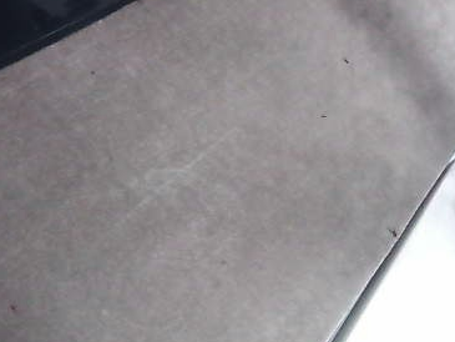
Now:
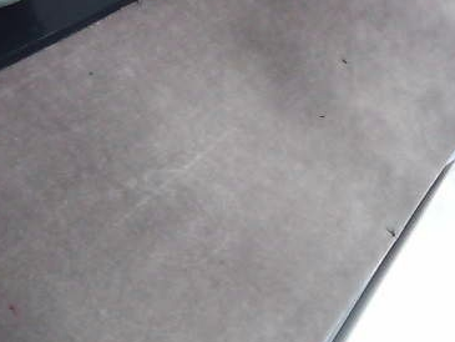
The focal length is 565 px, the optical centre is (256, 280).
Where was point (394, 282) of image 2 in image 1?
[395, 282]
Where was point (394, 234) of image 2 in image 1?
[395, 234]
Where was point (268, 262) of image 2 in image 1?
[269, 262]
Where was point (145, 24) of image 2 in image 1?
[146, 23]
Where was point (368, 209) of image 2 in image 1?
[369, 209]
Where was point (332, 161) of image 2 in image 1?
[333, 161]
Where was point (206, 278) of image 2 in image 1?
[207, 278]
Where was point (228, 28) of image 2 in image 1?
[230, 27]
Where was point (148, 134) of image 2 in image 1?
[150, 133]
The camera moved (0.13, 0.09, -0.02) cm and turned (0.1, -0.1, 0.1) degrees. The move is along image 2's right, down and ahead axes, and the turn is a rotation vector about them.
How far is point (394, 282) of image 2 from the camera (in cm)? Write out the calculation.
In image 1: (395, 282)
Lens distortion: small
Without the rotation = (395, 282) rotated by (-0.1, 0.1, -0.1) degrees = (396, 283)
Disparity in x = 396 - 394 = 2 px, too small to triangulate
Depth by eye ≈ 42.1 cm
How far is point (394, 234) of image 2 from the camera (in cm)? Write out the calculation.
In image 1: (395, 234)
Lens distortion: small
Without the rotation = (395, 234) rotated by (-0.1, 0.1, -0.1) degrees = (396, 235)
Disparity in x = 396 - 394 = 2 px, too small to triangulate
Depth by eye ≈ 43.9 cm
